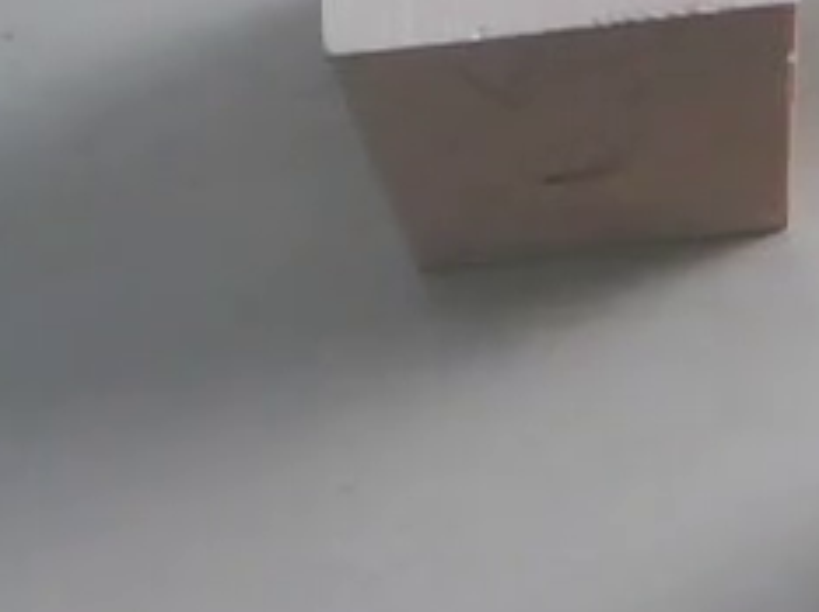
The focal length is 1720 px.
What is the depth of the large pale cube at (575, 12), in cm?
28.4
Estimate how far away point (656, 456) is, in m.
0.340
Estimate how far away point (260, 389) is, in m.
0.352
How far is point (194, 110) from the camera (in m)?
0.372
